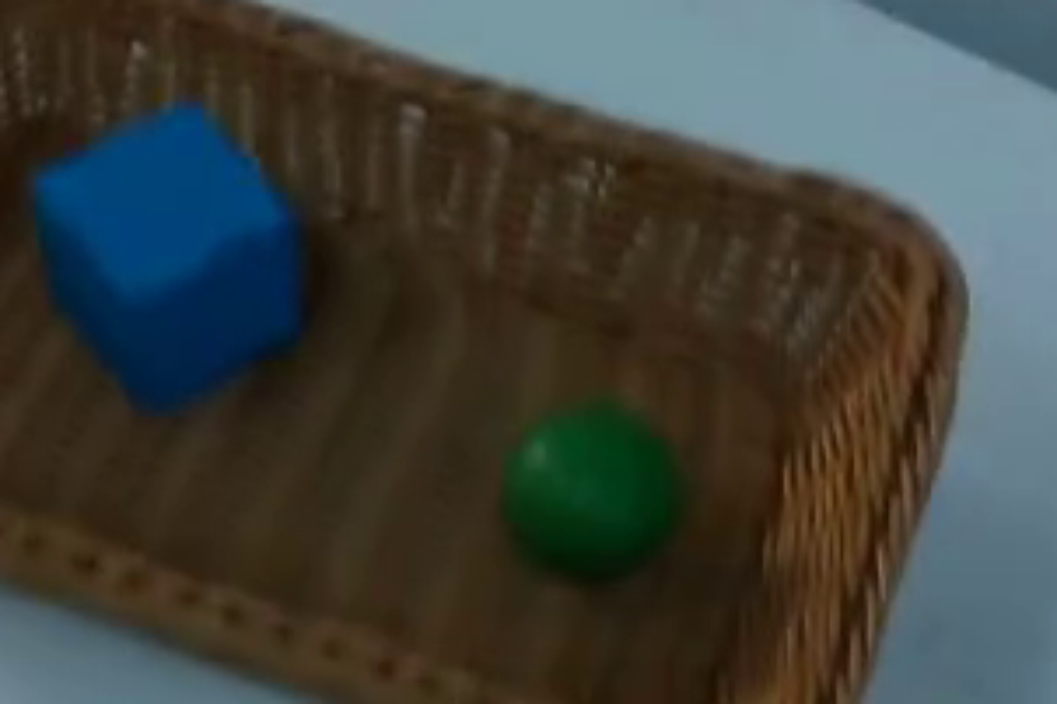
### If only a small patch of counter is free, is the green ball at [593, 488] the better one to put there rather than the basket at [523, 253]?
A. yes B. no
A

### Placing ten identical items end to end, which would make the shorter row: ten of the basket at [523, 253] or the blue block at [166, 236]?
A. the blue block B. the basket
A

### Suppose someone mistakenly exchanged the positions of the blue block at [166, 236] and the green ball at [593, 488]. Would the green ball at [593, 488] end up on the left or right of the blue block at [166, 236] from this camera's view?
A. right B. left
B

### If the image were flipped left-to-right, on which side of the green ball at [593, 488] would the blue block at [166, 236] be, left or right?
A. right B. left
A

